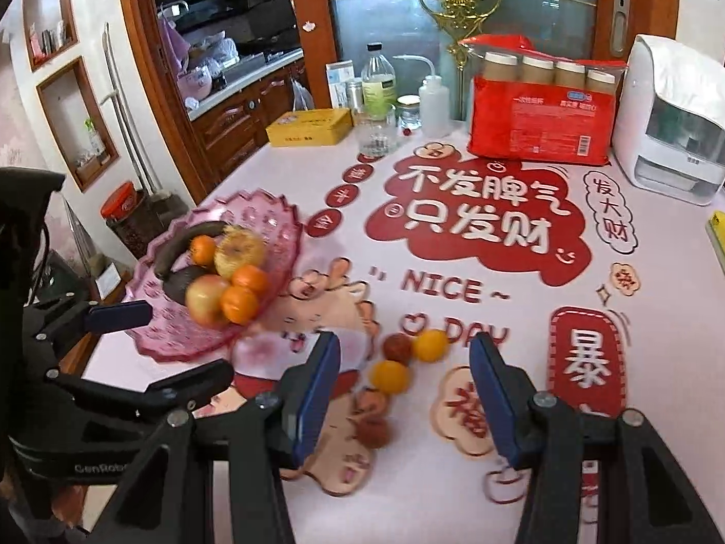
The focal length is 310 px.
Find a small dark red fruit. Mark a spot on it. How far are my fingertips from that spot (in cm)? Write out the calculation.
Where the fingertips would meet: at (407, 343), depth ≈ 12.9 cm
Small dark red fruit: at (397, 348), depth ≈ 29.2 cm
Ahead = object depth - fingertip depth = 29.2 - 12.9 = 16.3 cm
Right of the fingertips ≈ -0.8 cm
Down from the fingertips ≈ 5.1 cm
Distance = √(ahead² + right² + down²) = √(16.3² + (-0.8)² + 5.1²) = 17.1 cm
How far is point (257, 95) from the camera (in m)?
1.431
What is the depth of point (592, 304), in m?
0.329
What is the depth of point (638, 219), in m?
0.422
